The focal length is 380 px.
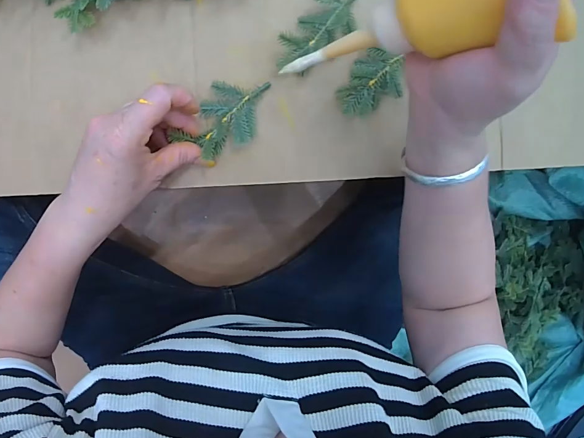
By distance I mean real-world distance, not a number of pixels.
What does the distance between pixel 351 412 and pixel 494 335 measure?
0.135 meters

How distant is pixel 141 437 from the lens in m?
0.191

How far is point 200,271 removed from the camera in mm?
548

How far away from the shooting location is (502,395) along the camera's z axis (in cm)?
21.4

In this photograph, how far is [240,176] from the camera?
29.9cm

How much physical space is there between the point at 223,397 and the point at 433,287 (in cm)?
17.6

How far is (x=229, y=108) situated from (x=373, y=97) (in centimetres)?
11.1

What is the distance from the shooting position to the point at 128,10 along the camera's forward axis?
0.261 meters

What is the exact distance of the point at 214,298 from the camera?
454mm

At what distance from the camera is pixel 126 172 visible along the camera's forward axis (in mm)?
226

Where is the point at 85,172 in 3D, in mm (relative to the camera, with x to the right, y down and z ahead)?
(-134, -29, 220)

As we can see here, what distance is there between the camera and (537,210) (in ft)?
1.825

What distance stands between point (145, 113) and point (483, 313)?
293 mm

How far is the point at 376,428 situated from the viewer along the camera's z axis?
20.9cm

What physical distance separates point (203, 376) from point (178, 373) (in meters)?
0.018

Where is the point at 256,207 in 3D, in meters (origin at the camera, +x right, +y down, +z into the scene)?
(-0.052, -0.016, 0.557)

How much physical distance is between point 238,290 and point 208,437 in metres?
0.253

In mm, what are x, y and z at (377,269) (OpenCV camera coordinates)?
(108, 63, 462)
